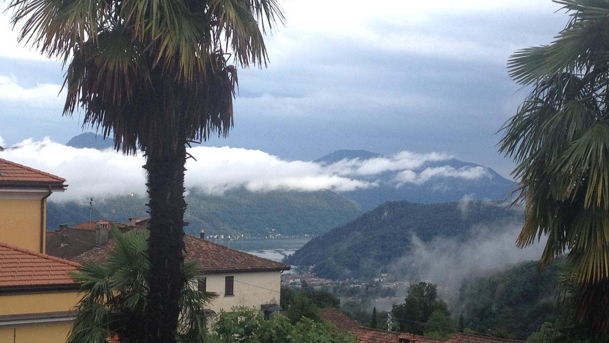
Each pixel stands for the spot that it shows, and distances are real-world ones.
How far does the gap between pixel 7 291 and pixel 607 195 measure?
7.73 metres

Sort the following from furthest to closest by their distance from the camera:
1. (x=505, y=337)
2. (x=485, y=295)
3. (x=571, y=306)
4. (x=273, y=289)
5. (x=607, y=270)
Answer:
(x=485, y=295), (x=505, y=337), (x=273, y=289), (x=571, y=306), (x=607, y=270)

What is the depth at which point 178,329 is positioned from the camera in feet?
25.3

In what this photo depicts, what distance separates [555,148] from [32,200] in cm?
1030

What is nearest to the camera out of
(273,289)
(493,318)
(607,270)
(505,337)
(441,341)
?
(607,270)

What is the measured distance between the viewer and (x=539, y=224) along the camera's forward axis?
727cm

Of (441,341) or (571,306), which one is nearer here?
(571,306)

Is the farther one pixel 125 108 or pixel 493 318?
pixel 493 318

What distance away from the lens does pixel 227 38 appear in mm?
7258

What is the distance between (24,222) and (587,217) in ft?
35.0

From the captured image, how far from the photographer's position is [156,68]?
729 cm

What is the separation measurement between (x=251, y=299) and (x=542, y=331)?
1250 inches

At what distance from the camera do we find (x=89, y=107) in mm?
7371

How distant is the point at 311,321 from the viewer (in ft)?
40.9

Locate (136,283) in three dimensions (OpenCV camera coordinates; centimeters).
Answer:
(-195, 130, 750)

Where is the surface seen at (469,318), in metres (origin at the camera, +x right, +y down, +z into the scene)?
(18.53, 16.40, 72.25)

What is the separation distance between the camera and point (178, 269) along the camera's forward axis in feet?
23.6

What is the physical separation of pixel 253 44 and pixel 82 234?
4122cm

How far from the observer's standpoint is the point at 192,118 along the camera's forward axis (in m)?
7.53

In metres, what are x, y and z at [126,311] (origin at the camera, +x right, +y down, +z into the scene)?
(-2.05, 1.61, 7.42)

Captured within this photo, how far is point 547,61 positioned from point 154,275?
514 cm

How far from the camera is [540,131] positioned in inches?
287

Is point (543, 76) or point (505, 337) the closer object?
point (543, 76)
